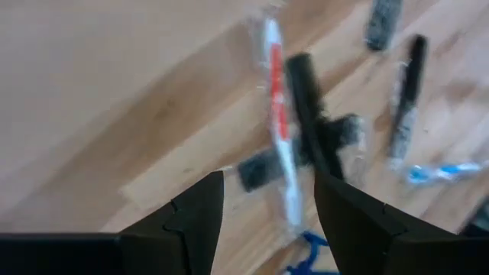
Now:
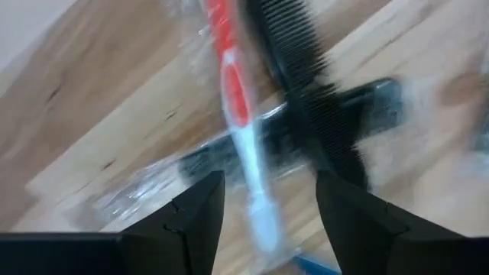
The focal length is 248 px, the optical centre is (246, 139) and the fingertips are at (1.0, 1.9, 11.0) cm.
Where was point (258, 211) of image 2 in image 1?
[291, 197]
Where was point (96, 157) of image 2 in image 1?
[180, 165]
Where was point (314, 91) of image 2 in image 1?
[318, 120]
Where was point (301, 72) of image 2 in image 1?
[311, 109]
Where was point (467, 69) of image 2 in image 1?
[384, 111]
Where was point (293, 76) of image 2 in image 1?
[307, 111]
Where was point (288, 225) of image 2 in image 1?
[302, 208]
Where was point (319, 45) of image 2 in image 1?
[319, 94]
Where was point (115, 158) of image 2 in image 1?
[194, 165]
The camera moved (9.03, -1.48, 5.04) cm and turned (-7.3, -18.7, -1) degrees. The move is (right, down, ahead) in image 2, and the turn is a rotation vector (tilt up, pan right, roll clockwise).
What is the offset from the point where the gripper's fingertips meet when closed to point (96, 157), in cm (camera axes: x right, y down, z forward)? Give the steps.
In image 1: (180, 165)
Lens distortion: small
Corrected for the turn = (180, 165) rotated by (7.3, 18.7, 1) degrees = (263, 132)
Parallax in x = 263 − 96 = 167 px
Pixels from centre = 263 − 246 = 17 px
Depth = (focal length × move right − pixels from centre × move ahead) ÷ parallax = (248 × 9.03 − 17 × 5.04) ÷ 167 = (2239.44 − 85.68) ÷ 167 = 2153.76 ÷ 167 = 12.9 cm
Right of the camera = (x − centre x) × depth ÷ focal length = (96 − 246) × 12.9 ÷ 248 = -7.8 cm
Down from the camera = (y − centre y) × depth ÷ focal length = (157 − 139) × 12.9 ÷ 248 = 0.9 cm
Offset = (right, down, depth) − fingertips = (-7.8, 0.9, 12.9) − (1.0, 1.9, 11.0) = (-8.8, -1.0, 1.9) cm
Would closing now pinch that exact spot? no
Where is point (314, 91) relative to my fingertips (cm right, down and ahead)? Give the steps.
In image 1: (318, 120)
Lens distortion: small
Corrected for the turn = (318, 120) rotated by (7.3, 18.7, 1) degrees = (422, 84)
Parallax in x = 422 − 314 = 108 px
Pixels from centre = 422 − 246 = 176 px
Depth = (focal length × move right − pixels from centre × move ahead) ÷ parallax = (248 × 9.03 − 176 × 5.04) ÷ 108 = (2239.44 − 887.04) ÷ 108 = 1352.4 ÷ 108 = 12.5 cm
Right of the camera = (x − centre x) × depth ÷ focal length = (314 − 246) × 12.5 ÷ 248 = 3.4 cm
Down from the camera = (y − centre y) × depth ÷ focal length = (91 − 139) × 12.5 ÷ 248 = -2.4 cm
Offset = (right, down, depth) − fingertips = (3.4, -2.4, 12.5) − (1.0, 1.9, 11.0) = (2.4, -4.3, 1.5) cm
Would closing now pinch that exact spot? no
